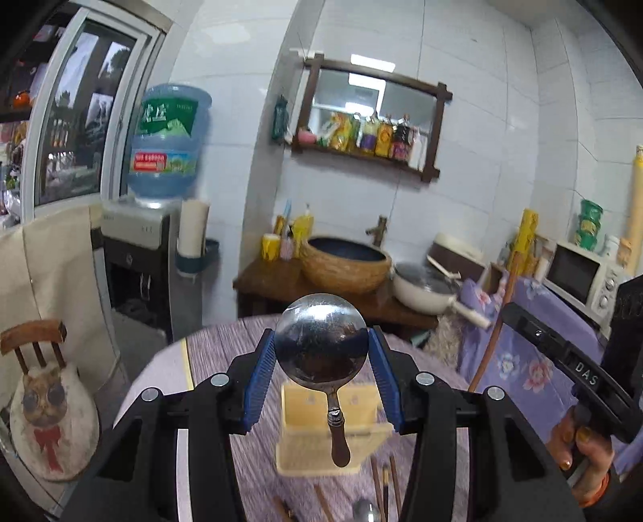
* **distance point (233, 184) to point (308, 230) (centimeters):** 47
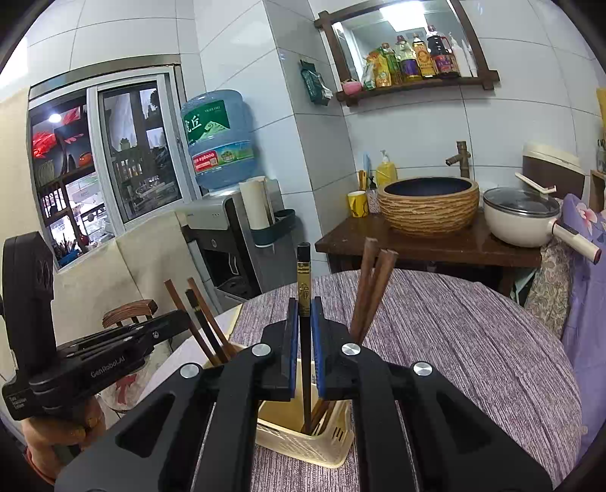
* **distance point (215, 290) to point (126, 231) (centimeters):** 51
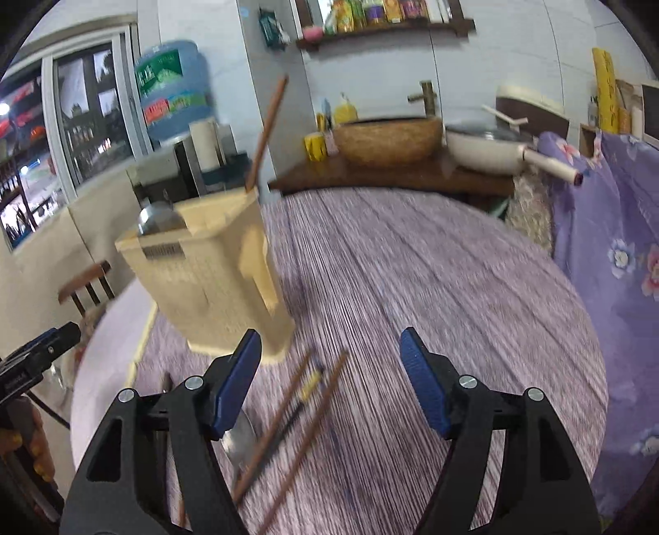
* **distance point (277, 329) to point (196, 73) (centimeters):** 96
